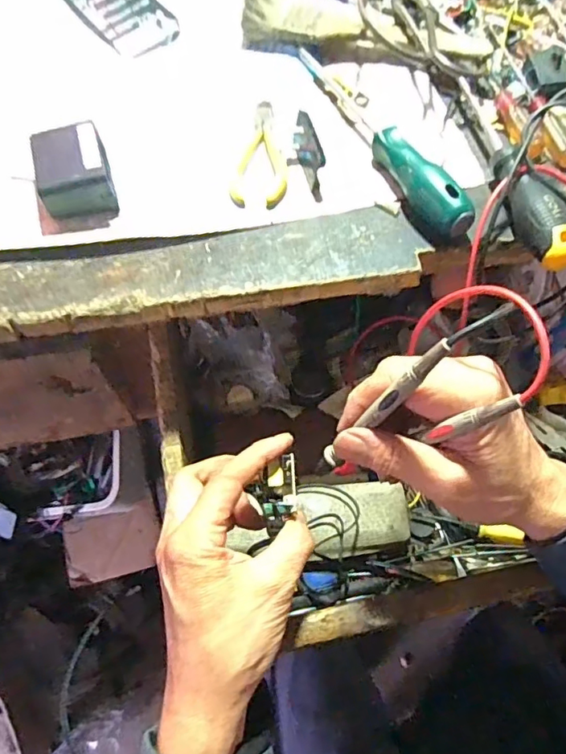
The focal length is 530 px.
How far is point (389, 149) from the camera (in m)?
0.359
